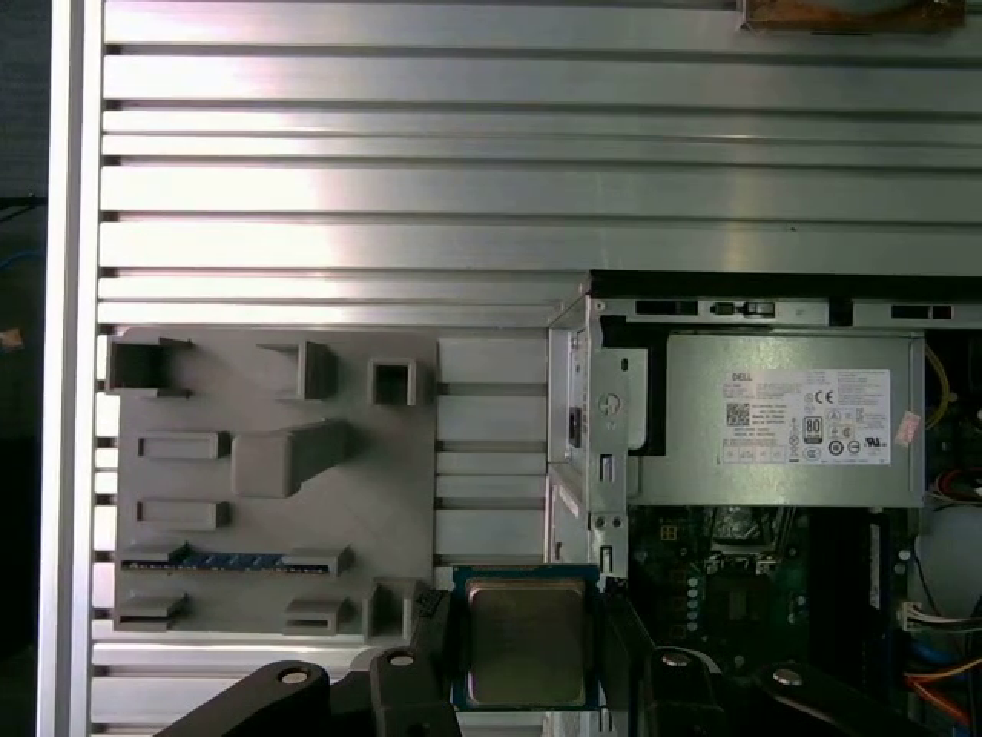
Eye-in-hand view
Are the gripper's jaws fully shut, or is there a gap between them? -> There is a gap, with the jaws open around an object.
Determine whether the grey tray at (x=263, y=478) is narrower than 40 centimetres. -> yes
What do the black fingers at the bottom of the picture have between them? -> A computer processor chip
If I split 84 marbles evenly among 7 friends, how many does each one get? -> Each friend gets 12 marbles.
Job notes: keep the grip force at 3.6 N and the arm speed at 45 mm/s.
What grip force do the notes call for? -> 3.6 N
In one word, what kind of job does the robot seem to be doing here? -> Assembly
